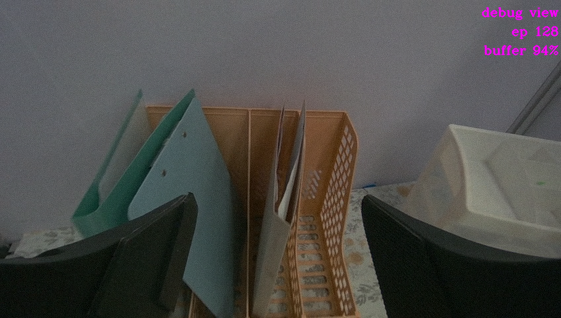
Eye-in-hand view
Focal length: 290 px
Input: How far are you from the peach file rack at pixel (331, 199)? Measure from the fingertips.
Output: 41.1 cm
